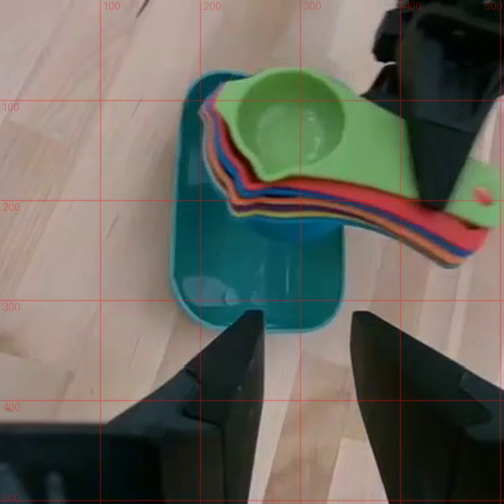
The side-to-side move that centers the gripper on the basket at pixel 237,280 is three centimetres to the left.
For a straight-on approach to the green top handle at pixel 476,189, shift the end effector eight centimetres to the right and one centimetre up.
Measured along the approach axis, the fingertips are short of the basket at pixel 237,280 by nineteen centimetres.
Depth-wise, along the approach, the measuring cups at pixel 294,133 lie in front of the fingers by twelve centimetres.
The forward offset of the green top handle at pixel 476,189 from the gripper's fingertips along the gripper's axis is ten centimetres.
